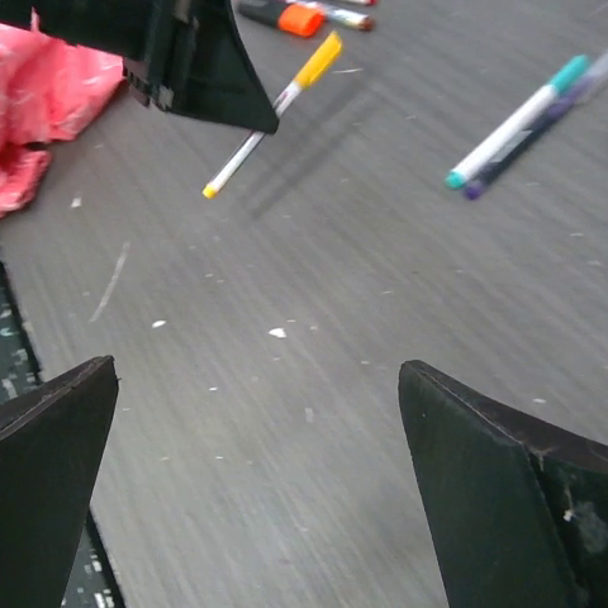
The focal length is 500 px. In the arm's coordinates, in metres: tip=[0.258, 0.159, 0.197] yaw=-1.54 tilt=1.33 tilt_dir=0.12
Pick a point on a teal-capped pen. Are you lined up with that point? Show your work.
Teal-capped pen: pixel (575, 69)
Spot straight below the gripper: (365, 459)
Gap right in the image ≈ 0.172 m
Gap up in the image ≈ 0.246 m
Image right, in the arm's axes = (cos(yaw), sin(yaw)) = (cos(-1.54), sin(-1.54)) = (0.031, -1.000)
Image up, in the arm's axes = (-sin(yaw), cos(yaw)) = (1.000, 0.031)
Move = gap right * image right + gap up * image up = 0.172 * (0.031, -1.000) + 0.246 * (1.000, 0.031) = (0.251, -0.164) m
Goal = tip + move = (0.258, 0.159) + (0.251, -0.164) = (0.509, -0.005) m
Distance to move = sqrt(0.251^2 + (-0.164)^2) = 0.300 m
Lined up (within 0.02 m)? 0.300 >= 0.02, so no
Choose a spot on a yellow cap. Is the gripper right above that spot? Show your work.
Yellow cap: pixel (327, 53)
Spot straight below the gripper: (365, 459)
Gap right in the image ≈ 0.013 m (as if seen from straight overhead; perspective puts the point's pixel left of the landing spot)
Gap up in the image ≈ 0.256 m
Image right, in the arm's axes = (cos(yaw), sin(yaw)) = (cos(-1.54), sin(-1.54)) = (0.031, -1.000)
Image up, in the arm's axes = (-sin(yaw), cos(yaw)) = (1.000, 0.031)
Move = gap right * image right + gap up * image up = 0.013 * (0.031, -1.000) + 0.256 * (1.000, 0.031) = (0.256, -0.005) m
Goal = tip + move = (0.258, 0.159) + (0.256, -0.005) = (0.514, 0.154) m
Distance to move = sqrt(0.256^2 + (-0.005)^2) = 0.256 m
Lined up (within 0.02 m)? 0.256 >= 0.02, so no
